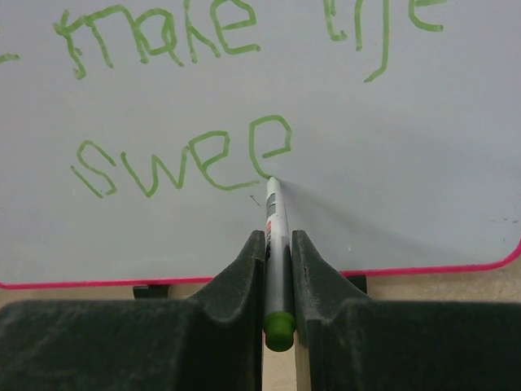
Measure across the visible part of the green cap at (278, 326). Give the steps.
Actual size ≈ 1.0 cm
Edge pixels: (278, 311), (278, 351)
Apparent size = 351 − 311 = 40 px
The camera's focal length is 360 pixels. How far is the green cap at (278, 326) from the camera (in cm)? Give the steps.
Depth = focal length × actual size / apparent size = 360 × 1.0 / 40 = 9.0 cm
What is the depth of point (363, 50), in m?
0.18
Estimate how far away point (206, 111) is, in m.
0.20
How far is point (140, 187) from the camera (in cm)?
22.9
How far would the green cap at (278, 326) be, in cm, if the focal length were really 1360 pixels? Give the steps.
Depth = focal length × actual size / apparent size = 1360 × 1.0 / 40 = 34.0 cm
